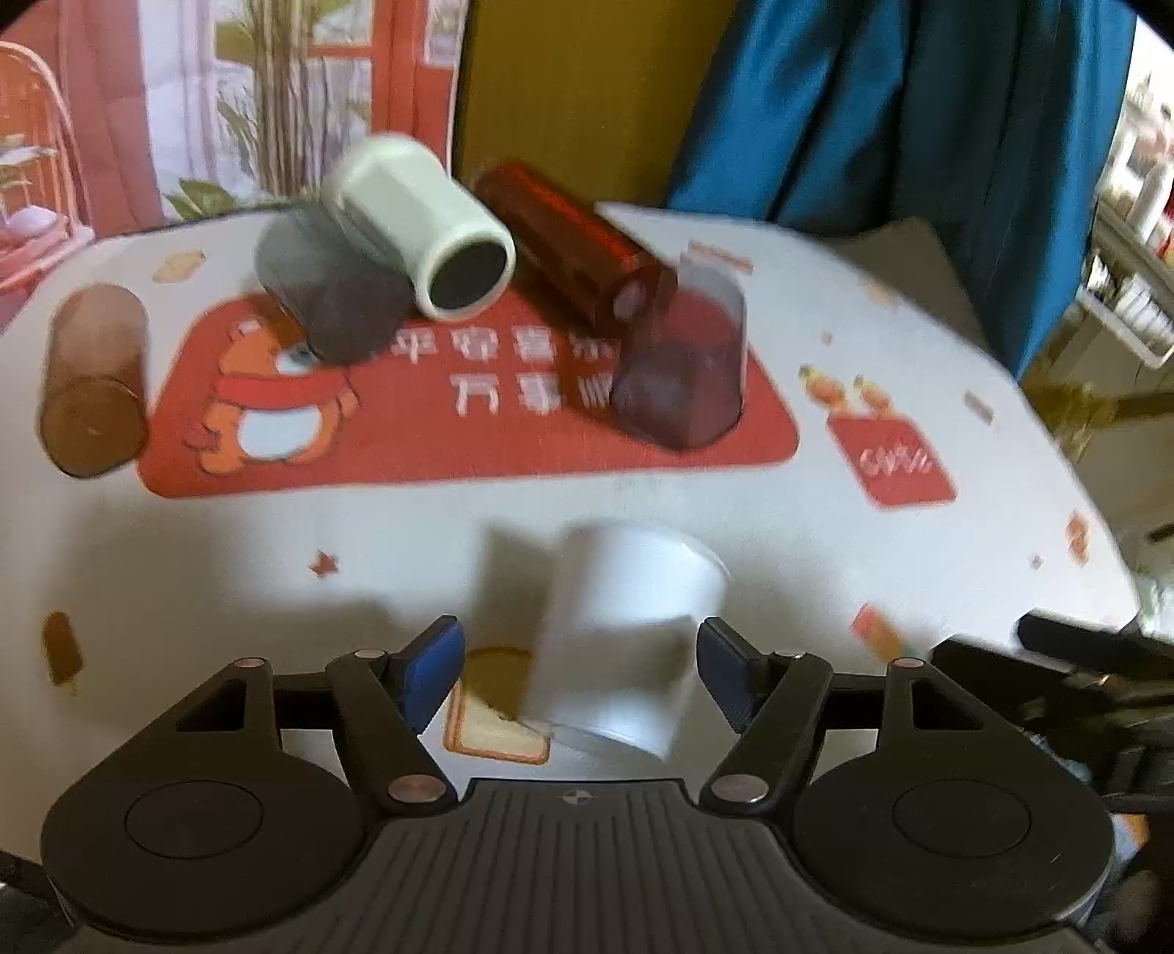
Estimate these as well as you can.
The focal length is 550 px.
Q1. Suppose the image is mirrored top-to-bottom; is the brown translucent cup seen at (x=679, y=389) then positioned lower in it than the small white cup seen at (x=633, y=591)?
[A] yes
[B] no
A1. [A] yes

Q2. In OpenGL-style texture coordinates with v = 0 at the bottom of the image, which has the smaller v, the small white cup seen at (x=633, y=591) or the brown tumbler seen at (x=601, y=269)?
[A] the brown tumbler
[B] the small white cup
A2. [B] the small white cup

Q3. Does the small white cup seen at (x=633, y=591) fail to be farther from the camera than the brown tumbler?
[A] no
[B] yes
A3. [B] yes

